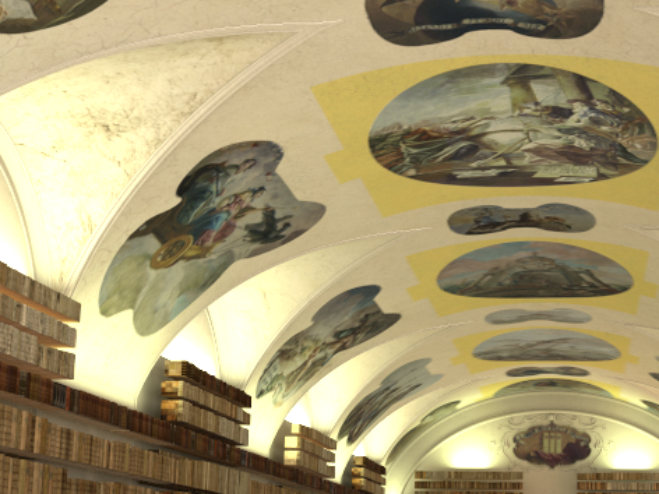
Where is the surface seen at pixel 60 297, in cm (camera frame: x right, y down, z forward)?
(-306, 59, 1434)

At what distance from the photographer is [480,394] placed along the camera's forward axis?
38034 millimetres

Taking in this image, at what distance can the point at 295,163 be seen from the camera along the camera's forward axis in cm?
1636

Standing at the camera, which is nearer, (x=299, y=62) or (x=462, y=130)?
(x=299, y=62)

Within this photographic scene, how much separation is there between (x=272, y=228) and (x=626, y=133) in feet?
17.3

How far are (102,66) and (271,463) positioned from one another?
39.9ft

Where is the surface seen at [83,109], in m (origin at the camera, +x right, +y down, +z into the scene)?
(-2.70, -1.50, 13.98)

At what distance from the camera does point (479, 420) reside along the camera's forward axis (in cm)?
3913

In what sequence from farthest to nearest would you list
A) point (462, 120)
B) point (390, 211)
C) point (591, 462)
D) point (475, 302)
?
1. point (591, 462)
2. point (475, 302)
3. point (390, 211)
4. point (462, 120)

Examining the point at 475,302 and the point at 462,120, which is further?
the point at 475,302

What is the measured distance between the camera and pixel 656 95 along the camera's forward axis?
47.3 feet

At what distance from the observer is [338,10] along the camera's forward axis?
1281 cm

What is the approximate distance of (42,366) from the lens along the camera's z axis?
545 inches

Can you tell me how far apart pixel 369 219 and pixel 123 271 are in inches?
186

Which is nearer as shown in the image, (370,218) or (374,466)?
(370,218)

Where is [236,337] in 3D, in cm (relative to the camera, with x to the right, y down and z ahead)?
(-167, 163, 2246)

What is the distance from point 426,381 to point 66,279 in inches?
751

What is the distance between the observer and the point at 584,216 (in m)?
19.9

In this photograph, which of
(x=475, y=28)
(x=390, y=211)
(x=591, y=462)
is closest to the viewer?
(x=475, y=28)

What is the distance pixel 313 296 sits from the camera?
21840 mm

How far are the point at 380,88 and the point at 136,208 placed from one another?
10.7 feet

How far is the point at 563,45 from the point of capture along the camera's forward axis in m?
13.6

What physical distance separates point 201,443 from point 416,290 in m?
6.43
